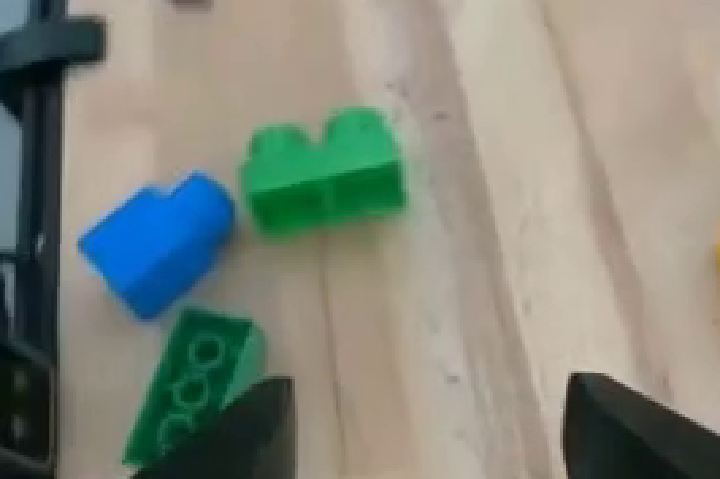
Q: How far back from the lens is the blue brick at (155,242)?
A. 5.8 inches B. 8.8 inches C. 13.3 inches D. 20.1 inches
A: C. 13.3 inches
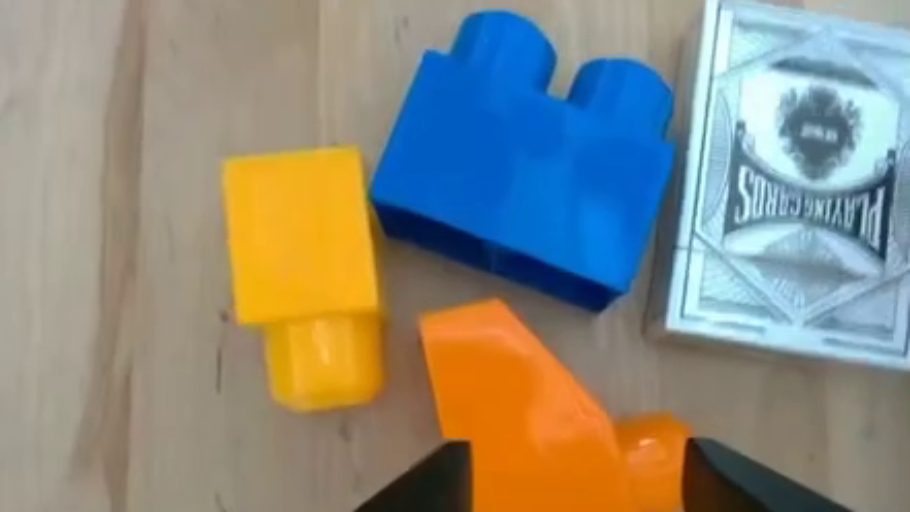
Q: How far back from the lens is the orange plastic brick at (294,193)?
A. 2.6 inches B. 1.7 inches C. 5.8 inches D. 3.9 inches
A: C. 5.8 inches
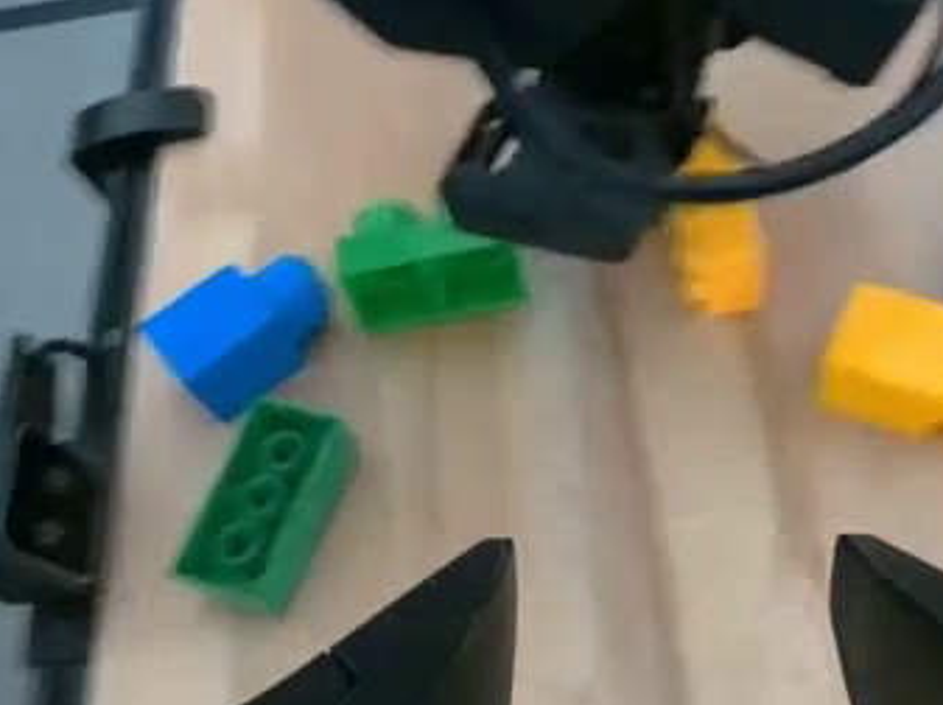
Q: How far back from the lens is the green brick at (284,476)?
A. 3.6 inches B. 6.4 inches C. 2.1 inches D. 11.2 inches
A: D. 11.2 inches
